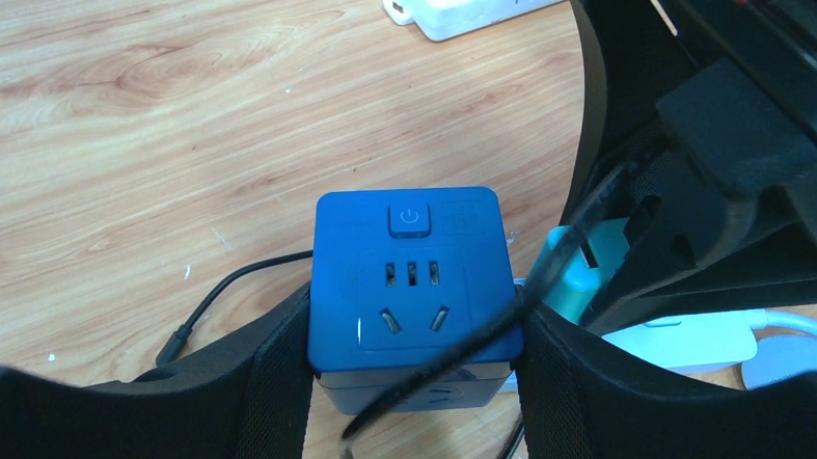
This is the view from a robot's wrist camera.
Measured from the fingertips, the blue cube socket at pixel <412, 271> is 20 mm away.
